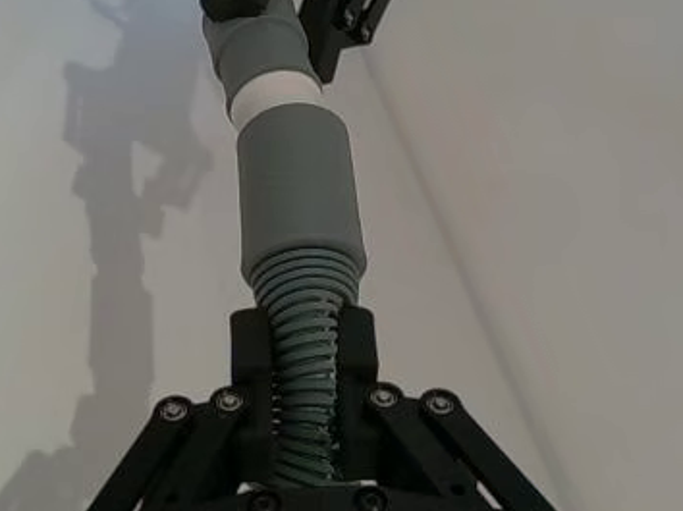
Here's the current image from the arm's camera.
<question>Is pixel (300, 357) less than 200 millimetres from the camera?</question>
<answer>Yes.</answer>
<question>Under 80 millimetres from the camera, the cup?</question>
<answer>I can't spot any cup.</answer>
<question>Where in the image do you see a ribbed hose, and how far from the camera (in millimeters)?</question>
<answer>(307, 351), 167 millimetres</answer>
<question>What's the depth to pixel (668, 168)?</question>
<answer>~587 millimetres.</answer>
